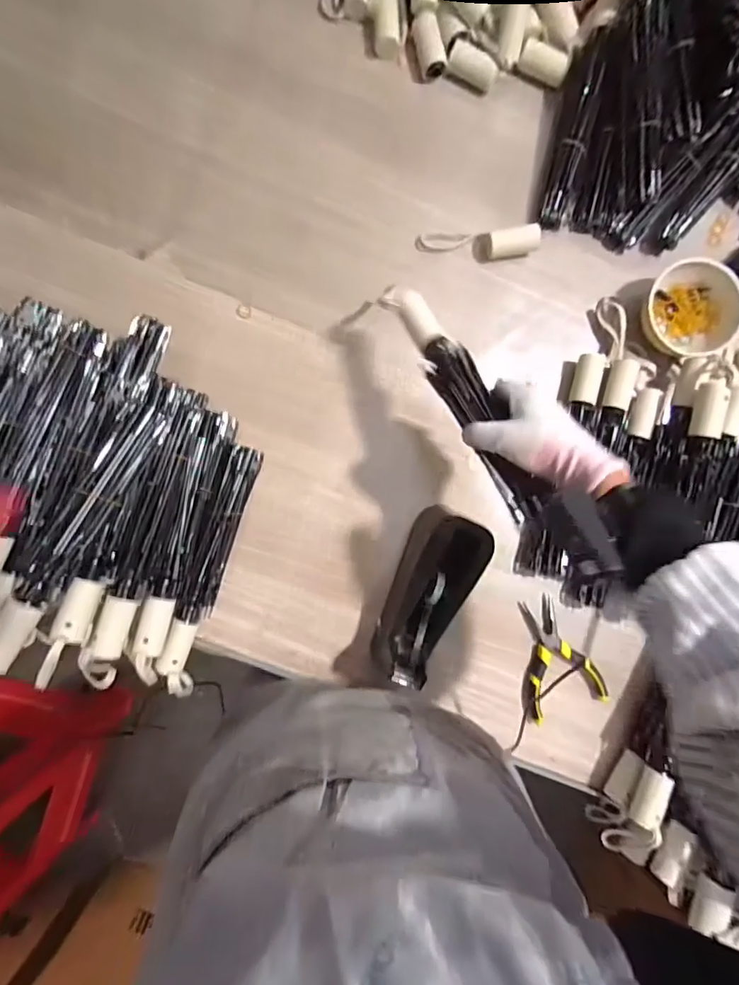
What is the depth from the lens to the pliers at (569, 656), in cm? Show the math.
Opposite edges: (544, 594), (538, 724)
Actual size parallel to the image plane ~ 16.6 cm
Apparent size = sqrt((544 - 538)**2 + (724 - 594)**2) = 130 px
Focal length ~ 480 px
Distance from the camera = focal length * actual size / apparent size = 480 * 16.6 / 130 = 61.3 cm
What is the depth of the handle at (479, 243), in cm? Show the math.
Opposite edges: (416, 249), (541, 237)
Actual size parallel to the image plane ~ 15.9 cm
Apparent size = sqrt((541 - 416)**2 + (249 - 237)**2) = 126 px
Distance from the camera = focal length * actual size / apparent size = 480 * 15.9 / 126 = 60.6 cm
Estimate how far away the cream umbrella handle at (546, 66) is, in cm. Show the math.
Opposite edges: (520, 54), (566, 74)
Actual size parallel to the image plane ~ 6.3 cm
Apparent size = sqrt((566 - 520)**2 + (74 - 54)**2) = 50 px
Distance from the camera = focal length * actual size / apparent size = 480 * 6.3 / 50 = 60.5 cm
